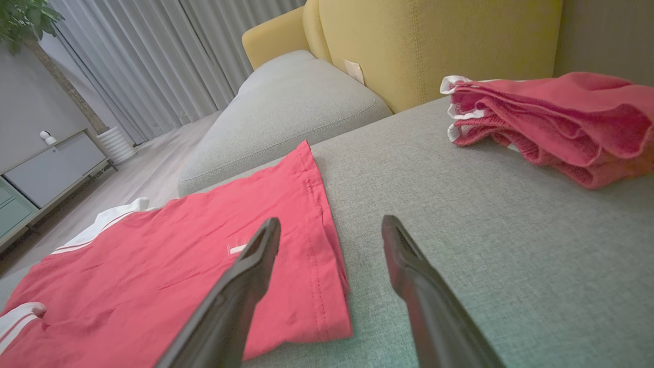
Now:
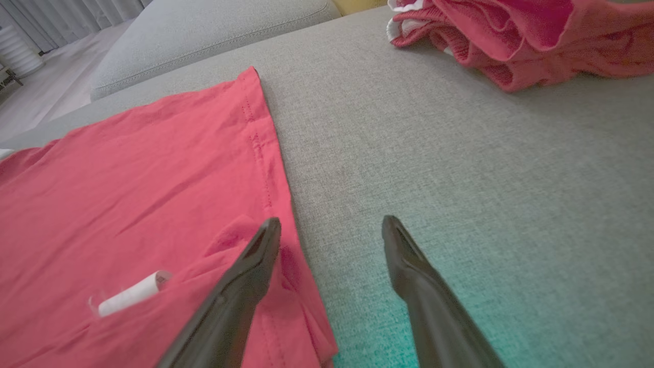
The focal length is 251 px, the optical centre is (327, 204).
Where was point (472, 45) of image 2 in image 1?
[542, 149]
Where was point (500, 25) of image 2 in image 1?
[571, 133]
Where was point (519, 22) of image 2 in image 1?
[592, 133]
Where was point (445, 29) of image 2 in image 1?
[510, 133]
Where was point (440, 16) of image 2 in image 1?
[504, 124]
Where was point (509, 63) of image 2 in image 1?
[587, 167]
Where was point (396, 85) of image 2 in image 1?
[468, 185]
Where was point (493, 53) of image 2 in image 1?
[569, 159]
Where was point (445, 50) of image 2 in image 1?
[509, 146]
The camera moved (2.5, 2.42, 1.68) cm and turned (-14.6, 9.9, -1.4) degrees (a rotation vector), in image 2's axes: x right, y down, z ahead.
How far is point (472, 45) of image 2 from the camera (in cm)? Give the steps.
In image 1: (542, 149)
Lens distortion: too large to triangulate
Depth by eye ≈ 15.7 cm
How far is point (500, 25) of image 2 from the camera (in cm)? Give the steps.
In image 1: (571, 133)
Lens distortion: too large to triangulate
Depth by eye ≈ 14.0 cm
